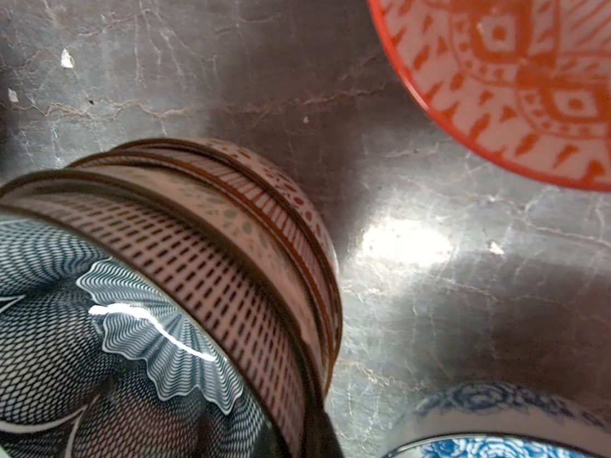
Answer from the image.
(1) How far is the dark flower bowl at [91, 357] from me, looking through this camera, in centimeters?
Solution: Close to 14 centimeters.
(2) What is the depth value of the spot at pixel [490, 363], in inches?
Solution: I'd say 7 inches.
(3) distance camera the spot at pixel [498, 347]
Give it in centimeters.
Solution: Estimated at 18 centimeters.
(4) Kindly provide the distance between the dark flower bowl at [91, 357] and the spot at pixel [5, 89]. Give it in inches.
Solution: Estimated: 6 inches.
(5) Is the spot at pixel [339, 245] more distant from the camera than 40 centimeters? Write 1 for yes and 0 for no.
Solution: 0
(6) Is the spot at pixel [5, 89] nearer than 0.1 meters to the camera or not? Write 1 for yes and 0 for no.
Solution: 0
